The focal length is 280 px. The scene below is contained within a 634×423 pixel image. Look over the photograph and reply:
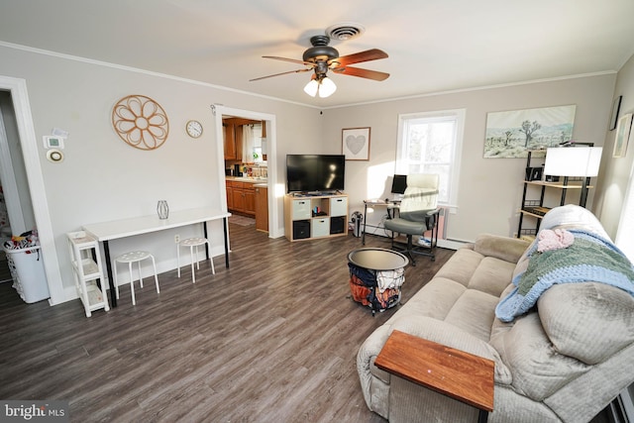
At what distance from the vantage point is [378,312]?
8.82 feet

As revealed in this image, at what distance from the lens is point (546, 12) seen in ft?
6.19

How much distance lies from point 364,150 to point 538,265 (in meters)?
3.97

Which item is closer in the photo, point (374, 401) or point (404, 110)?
point (374, 401)

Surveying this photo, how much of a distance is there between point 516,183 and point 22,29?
17.7 ft

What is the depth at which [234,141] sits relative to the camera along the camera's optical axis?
7270 mm

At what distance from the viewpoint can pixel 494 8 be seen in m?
1.84

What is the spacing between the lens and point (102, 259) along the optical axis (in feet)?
10.2

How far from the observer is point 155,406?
5.54 feet

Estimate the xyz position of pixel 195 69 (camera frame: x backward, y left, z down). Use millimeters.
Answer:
(-3158, 1370, -1600)

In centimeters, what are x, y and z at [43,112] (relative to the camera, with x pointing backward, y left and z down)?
(-262, 256, -93)

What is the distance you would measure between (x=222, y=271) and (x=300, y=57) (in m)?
2.70

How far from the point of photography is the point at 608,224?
2.49 meters

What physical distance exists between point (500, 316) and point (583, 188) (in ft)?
6.70

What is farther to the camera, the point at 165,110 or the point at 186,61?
the point at 165,110

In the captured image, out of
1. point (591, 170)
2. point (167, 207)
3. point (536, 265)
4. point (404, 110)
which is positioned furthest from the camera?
point (404, 110)

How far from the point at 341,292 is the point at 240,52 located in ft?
8.63

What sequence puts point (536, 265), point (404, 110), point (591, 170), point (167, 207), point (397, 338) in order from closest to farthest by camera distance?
point (397, 338), point (536, 265), point (591, 170), point (167, 207), point (404, 110)

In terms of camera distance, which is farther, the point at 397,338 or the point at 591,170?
the point at 591,170

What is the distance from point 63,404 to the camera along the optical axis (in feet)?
5.59

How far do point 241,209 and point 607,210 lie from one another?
6278mm

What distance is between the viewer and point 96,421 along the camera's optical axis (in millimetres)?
1588

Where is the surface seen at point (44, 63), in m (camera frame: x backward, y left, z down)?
(-2.58, 2.52, -1.36)
